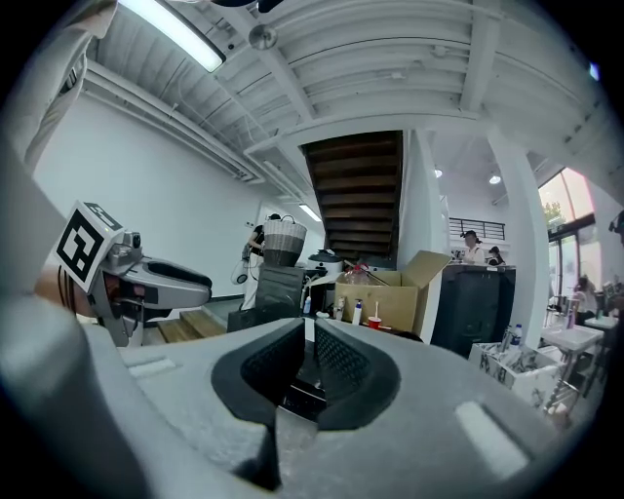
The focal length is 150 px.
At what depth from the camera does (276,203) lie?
3278 mm

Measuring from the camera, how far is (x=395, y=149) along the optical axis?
144.6cm

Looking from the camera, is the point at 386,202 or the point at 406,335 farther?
the point at 386,202

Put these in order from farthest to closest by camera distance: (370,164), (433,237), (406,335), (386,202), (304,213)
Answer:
(304,213) > (386,202) > (370,164) > (433,237) > (406,335)

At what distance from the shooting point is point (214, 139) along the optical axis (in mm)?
1580

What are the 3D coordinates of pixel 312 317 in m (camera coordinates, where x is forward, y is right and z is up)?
(0.923, 0.025, -0.470)

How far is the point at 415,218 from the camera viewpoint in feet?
4.580

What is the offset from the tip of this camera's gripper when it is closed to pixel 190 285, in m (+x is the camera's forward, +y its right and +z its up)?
(0.032, -0.127, 0.009)

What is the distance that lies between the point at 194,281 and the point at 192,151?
2.607 metres

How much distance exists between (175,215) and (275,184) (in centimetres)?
182.5

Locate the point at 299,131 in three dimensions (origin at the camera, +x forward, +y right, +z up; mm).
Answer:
(1390, -98, 1272)

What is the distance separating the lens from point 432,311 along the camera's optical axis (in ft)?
2.761

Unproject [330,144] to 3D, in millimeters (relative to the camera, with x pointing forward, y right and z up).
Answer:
(1678, 274, 1309)

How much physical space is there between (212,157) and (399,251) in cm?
343.5

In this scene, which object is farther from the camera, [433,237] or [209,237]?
[209,237]

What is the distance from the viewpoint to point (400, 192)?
6.012 ft

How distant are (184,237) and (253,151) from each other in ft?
5.046

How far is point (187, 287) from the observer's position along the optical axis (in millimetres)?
132

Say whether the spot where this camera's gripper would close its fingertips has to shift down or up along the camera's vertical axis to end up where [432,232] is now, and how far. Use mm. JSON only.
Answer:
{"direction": "up", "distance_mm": 159}

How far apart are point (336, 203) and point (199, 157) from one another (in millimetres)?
2279

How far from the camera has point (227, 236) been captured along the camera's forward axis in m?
2.372

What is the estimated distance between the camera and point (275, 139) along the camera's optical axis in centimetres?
150.5

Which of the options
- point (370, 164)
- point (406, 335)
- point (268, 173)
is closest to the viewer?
point (406, 335)

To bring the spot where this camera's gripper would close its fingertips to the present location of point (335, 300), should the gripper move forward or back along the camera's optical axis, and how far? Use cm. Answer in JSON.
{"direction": "forward", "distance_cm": 85.6}

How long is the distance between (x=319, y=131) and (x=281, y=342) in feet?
6.045

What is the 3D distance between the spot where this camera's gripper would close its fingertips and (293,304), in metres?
1.204

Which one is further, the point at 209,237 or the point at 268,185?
the point at 268,185
